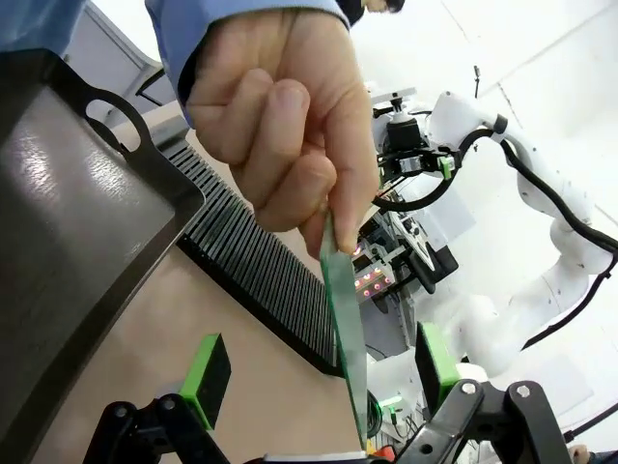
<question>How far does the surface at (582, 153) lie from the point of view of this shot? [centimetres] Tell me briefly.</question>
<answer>320cm from the camera.</answer>
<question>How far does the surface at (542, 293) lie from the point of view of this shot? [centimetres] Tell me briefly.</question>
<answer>67cm from the camera.</answer>
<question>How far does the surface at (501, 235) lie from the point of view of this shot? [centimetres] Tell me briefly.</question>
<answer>354cm from the camera.</answer>
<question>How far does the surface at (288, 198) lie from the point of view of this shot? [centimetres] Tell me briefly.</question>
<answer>15cm from the camera.</answer>
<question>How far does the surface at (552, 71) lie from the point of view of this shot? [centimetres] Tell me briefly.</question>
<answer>326cm from the camera.</answer>
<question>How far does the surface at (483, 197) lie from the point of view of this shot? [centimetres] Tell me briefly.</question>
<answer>398cm from the camera.</answer>
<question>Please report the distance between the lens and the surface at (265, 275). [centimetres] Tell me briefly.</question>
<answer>Estimated at 53cm.</answer>
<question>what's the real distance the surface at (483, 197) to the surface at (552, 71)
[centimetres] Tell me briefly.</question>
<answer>Straight line: 195cm.</answer>
